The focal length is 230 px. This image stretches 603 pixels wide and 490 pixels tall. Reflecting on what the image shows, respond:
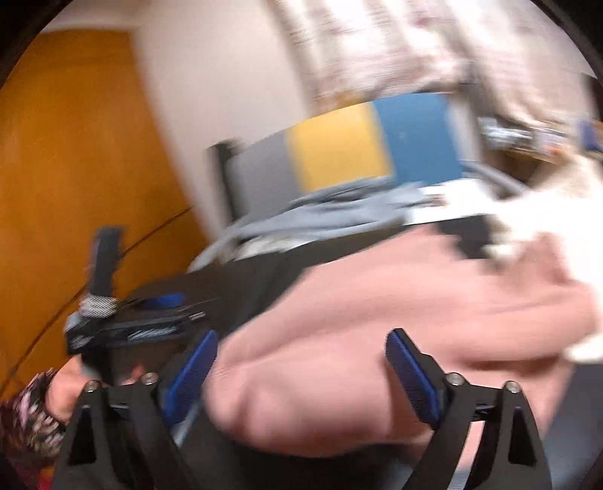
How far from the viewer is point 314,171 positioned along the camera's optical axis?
0.964 m

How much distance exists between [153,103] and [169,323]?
71.43 inches

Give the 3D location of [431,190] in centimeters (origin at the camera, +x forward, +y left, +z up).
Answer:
(76.6, -51.6, 28.7)

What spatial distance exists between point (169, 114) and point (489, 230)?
1.823 metres

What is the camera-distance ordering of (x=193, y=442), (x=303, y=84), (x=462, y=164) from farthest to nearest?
1. (x=303, y=84)
2. (x=462, y=164)
3. (x=193, y=442)

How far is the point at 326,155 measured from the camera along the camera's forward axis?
3.036ft

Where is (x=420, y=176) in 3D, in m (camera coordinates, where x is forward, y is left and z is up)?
(0.823, -0.505, 0.365)

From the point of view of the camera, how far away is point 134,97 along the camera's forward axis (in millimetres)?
966

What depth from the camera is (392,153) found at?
83.1 centimetres

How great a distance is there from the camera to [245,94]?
3.474 ft

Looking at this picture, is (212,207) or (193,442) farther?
(212,207)

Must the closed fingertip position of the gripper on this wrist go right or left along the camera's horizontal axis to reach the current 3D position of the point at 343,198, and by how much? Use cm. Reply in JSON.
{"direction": "right", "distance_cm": 17.4}

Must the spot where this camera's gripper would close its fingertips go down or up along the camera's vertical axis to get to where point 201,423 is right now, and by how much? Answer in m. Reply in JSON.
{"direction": "down", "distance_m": 0.190}

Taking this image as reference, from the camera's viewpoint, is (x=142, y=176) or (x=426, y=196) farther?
(x=142, y=176)

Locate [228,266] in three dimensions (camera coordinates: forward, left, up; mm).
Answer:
(708, 220, -4)

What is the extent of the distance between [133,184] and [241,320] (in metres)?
1.203

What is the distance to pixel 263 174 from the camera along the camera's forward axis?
106.9 cm

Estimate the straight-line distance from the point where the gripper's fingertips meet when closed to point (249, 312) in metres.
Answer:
0.350

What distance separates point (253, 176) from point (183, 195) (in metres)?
0.677

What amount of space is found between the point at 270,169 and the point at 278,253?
588 mm

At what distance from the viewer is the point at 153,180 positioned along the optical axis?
1.196 metres

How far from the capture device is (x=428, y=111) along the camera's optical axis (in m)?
0.733

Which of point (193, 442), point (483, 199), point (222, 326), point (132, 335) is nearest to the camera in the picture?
point (132, 335)

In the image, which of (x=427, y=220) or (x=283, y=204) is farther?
(x=283, y=204)

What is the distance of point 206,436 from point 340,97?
4.164 feet

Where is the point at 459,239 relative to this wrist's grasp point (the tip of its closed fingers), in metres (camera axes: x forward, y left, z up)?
(0.260, -0.327, 0.087)

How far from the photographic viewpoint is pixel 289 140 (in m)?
0.971
